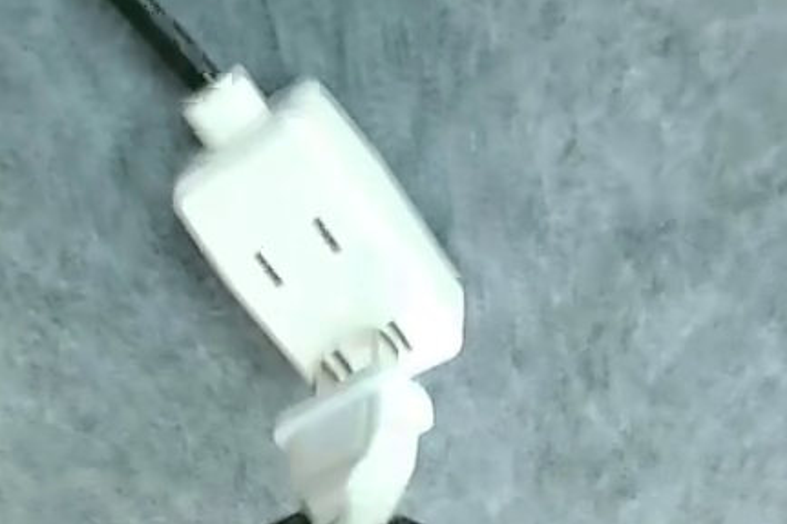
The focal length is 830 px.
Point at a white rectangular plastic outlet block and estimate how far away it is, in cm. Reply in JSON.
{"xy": [293, 203], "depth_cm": 13.4}
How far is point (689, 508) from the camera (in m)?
0.196
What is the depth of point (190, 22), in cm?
14.1
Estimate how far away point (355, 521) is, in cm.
12.2
